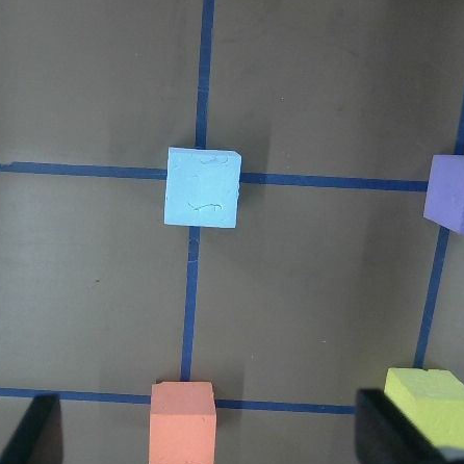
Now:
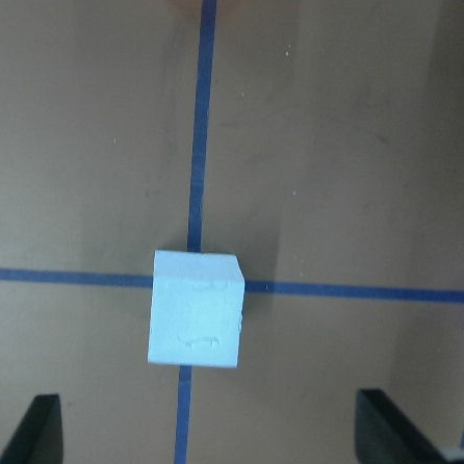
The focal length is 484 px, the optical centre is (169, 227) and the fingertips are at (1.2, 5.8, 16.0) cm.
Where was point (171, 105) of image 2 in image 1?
[182, 25]
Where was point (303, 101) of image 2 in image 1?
[288, 21]
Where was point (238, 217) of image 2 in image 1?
[236, 119]
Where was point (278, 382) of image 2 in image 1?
[270, 261]
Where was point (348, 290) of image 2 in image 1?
[326, 181]
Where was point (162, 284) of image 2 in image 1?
[176, 159]
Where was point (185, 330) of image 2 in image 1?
[194, 197]
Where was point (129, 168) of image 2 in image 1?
[148, 78]
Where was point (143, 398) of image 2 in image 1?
[158, 274]
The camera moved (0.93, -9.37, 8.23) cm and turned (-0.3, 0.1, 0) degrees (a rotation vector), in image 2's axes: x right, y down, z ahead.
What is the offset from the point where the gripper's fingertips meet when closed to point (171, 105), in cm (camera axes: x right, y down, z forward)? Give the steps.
In image 1: (182, 25)
Lens distortion: small
With the camera's turn undone = (182, 25) rotated by (0.3, -0.1, 0) degrees = (181, 22)
Parallax in y = 22 - 105 = -83 px
Pixels from centre = 22 - 227 = -205 px
Depth = (focal length · move down - pixels from centre · move ahead) / parallax = (484 · (-9.37) - (-205) · 8.23) / (-83) = (-4535.08 - (-1687.15)) / (-83) = -2847.93 / (-83) = 34.3 cm
Right of the camera = (x - centre x) · depth / focal length = (171 - 169) · 34.3 / 484 = 0.1 cm
Down from the camera = (y - centre y) · depth / focal length = (105 - 227) · 34.3 / 484 = -8.6 cm
From the fingertips = (right, down, depth) - fingertips = (0.1, -8.6, 34.3) - (1.2, 5.8, 16.0) = (-1.1, -14.4, 18.3) cm
Between the fingers? no
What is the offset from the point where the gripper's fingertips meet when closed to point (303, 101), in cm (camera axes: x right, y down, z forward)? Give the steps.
In image 1: (288, 21)
Lens distortion: small
With the camera's turn undone = (288, 21) rotated by (0.3, -0.1, 0) degrees = (287, 18)
Parallax in y = 18 - 101 = -83 px
Pixels from centre = 18 - 227 = -209 px
Depth = (focal length · move down - pixels from centre · move ahead) / parallax = (484 · (-9.37) - (-209) · 8.23) / (-83) = (-4535.08 - (-1720.07)) / (-83) = -2815.01 / (-83) = 33.9 cm
Right of the camera = (x - centre x) · depth / focal length = (303 - 169) · 33.9 / 484 = 9.4 cm
Down from the camera = (y - centre y) · depth / focal length = (101 - 227) · 33.9 / 484 = -8.8 cm
From the fingertips = (right, down, depth) - fingertips = (9.4, -8.8, 33.9) - (1.2, 5.8, 16.0) = (8.2, -14.6, 17.9) cm
Between the fingers? no
